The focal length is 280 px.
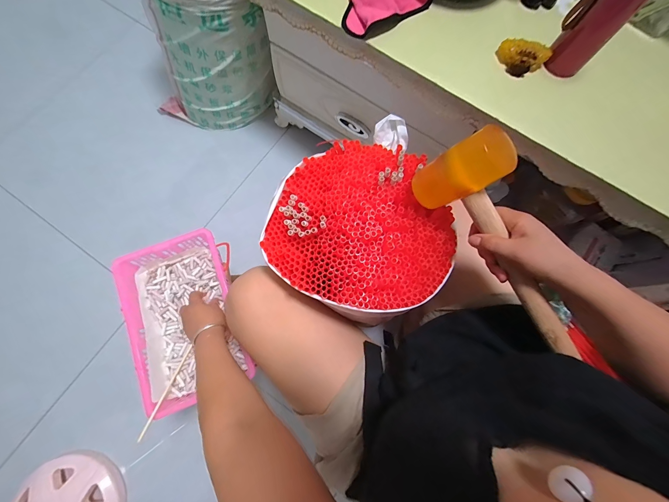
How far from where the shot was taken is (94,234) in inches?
37.00

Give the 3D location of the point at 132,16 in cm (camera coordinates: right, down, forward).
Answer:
(-84.5, -98.1, 118.0)

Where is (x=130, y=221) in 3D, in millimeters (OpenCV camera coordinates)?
(-705, -102, 977)

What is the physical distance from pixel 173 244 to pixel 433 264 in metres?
0.532

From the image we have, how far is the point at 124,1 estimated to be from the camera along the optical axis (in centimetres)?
118.6

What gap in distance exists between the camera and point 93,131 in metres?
1.048

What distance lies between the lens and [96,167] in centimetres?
100.2

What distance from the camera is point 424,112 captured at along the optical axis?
23.49 inches

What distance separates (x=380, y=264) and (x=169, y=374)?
0.498 m

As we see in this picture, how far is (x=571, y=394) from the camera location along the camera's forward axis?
264 mm

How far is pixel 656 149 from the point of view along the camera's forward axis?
1.866 feet

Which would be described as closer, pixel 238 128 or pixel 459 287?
pixel 459 287

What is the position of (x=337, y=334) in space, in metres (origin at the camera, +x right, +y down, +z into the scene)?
(0.005, 0.132, 0.441)

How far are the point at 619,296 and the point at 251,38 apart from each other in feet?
3.146

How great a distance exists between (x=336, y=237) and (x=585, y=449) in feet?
1.075

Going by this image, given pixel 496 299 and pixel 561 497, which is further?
pixel 496 299

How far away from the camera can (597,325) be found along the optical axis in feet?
1.056

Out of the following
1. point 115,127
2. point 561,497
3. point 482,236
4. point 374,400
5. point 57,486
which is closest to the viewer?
point 561,497

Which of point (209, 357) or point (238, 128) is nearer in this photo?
point (209, 357)

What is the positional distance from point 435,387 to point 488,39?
26.74 inches

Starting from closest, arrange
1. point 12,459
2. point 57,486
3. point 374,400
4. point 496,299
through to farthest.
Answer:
point 374,400 < point 496,299 < point 57,486 < point 12,459

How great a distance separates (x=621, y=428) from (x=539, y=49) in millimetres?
572

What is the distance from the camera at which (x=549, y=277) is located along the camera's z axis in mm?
321
